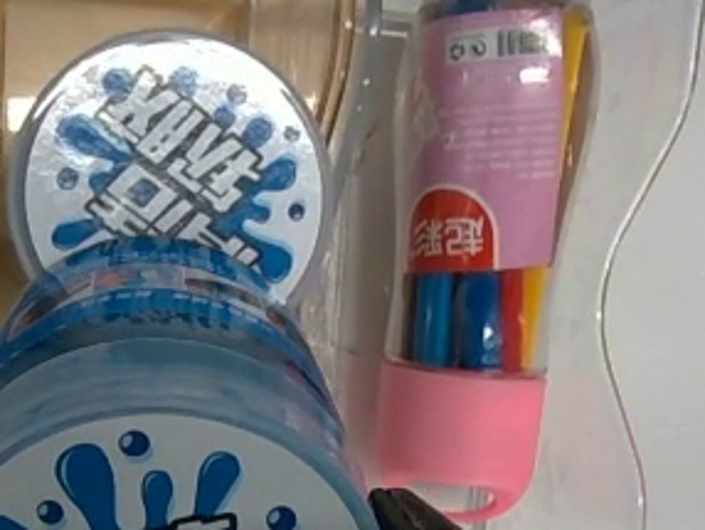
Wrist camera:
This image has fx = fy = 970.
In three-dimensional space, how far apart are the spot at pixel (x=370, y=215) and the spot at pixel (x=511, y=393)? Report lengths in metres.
roughly 0.065 m
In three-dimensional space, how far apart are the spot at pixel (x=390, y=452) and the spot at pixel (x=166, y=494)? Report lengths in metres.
roughly 0.143 m
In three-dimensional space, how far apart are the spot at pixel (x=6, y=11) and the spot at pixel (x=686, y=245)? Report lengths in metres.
roughly 0.212 m
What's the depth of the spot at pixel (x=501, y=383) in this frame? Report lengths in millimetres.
It's about 246 mm away.
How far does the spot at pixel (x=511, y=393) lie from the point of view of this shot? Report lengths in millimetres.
The spot at pixel (x=511, y=393) sits about 247 mm away.
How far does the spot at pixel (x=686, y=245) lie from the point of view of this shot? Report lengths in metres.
Its depth is about 0.319 m.
